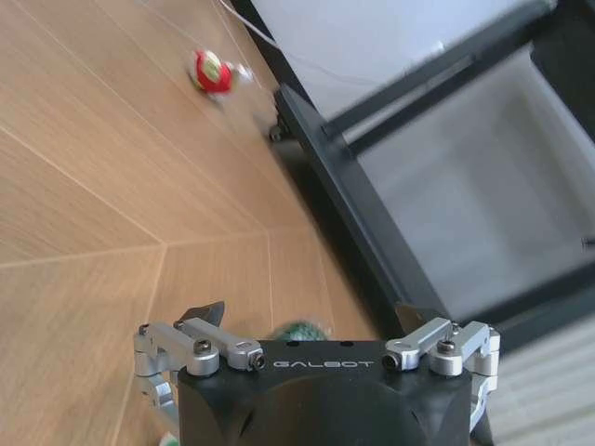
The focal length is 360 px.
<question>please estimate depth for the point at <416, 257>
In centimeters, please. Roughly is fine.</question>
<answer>99</answer>
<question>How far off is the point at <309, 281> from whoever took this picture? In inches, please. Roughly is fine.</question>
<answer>20</answer>
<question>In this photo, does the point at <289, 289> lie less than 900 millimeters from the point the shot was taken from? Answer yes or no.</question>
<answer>yes</answer>
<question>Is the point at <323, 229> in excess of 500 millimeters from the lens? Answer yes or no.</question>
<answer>yes</answer>
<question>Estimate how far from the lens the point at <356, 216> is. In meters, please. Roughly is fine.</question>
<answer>0.61</answer>
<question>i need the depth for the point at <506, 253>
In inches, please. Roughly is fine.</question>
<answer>36</answer>
